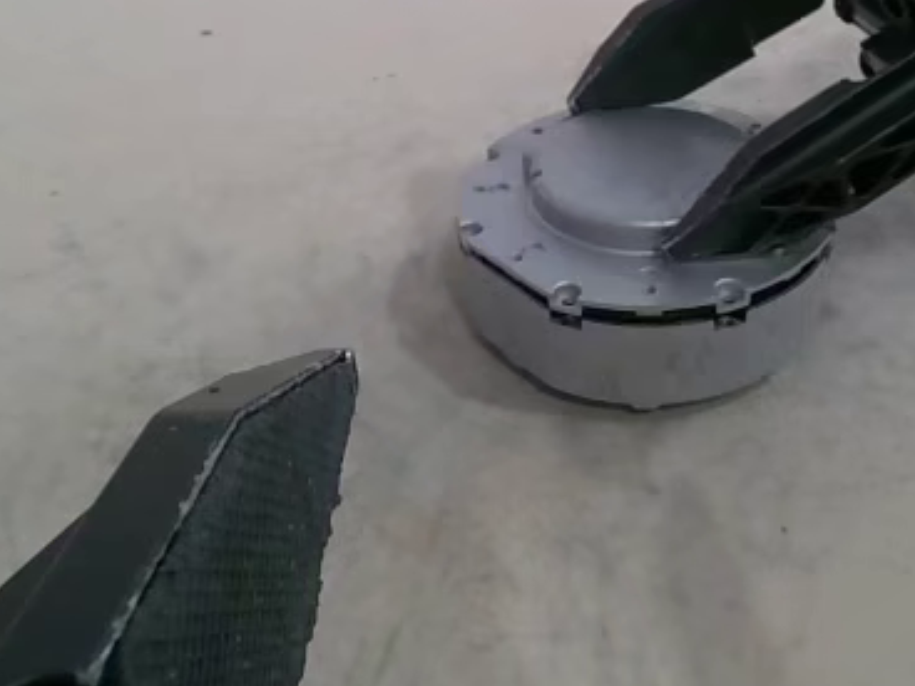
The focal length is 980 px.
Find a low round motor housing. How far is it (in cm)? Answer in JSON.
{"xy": [570, 289], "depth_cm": 20.6}
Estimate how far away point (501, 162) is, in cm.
23.9
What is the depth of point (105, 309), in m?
0.25
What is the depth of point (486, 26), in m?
0.37
